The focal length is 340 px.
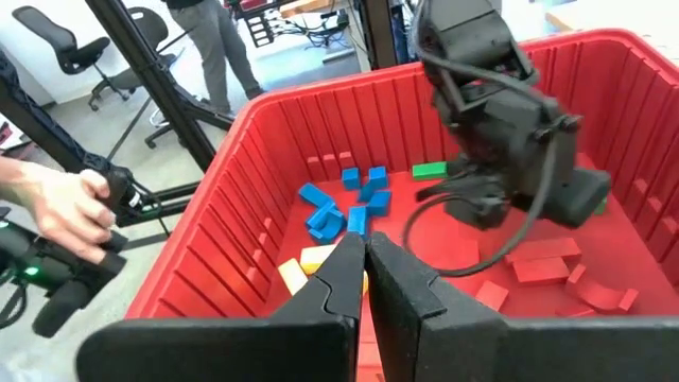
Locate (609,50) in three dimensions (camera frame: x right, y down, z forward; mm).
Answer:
(305, -154, 382)

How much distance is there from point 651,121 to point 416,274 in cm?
42.1

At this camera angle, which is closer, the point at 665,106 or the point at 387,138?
the point at 665,106

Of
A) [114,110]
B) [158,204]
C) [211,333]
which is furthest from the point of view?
[114,110]

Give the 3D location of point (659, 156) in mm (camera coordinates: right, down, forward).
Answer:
(329, -32, 349)

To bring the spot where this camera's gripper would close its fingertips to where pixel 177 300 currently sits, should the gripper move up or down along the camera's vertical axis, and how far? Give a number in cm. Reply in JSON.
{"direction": "down", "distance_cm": 8.3}

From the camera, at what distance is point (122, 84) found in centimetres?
337.8

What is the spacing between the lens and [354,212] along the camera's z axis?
0.487 metres

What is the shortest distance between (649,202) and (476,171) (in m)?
0.193

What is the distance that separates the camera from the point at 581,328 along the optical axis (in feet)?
0.114

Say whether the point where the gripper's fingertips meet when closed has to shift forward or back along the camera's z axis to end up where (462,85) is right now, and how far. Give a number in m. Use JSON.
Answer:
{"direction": "forward", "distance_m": 0.201}

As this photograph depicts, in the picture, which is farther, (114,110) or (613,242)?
(114,110)

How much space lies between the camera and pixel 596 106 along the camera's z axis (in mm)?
425

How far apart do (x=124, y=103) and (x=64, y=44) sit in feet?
2.400

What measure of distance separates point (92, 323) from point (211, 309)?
1.824 metres

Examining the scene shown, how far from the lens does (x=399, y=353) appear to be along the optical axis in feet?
0.227

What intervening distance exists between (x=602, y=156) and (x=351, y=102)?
13.17 inches

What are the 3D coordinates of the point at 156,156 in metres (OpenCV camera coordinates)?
(-1.432, -0.248, 2.705)

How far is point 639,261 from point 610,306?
0.074 m

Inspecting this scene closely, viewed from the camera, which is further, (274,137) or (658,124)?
(274,137)

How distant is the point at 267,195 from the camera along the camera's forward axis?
1.524ft

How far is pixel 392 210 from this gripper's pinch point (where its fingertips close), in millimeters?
399

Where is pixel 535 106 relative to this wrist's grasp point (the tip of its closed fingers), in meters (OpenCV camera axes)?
(0.139, -0.080, 0.150)

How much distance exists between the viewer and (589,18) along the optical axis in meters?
0.783

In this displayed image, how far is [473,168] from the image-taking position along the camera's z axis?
37.3 cm

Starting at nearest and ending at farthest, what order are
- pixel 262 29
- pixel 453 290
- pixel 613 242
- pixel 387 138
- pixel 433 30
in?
pixel 453 290 < pixel 433 30 < pixel 613 242 < pixel 387 138 < pixel 262 29

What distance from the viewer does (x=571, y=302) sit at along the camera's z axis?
360mm
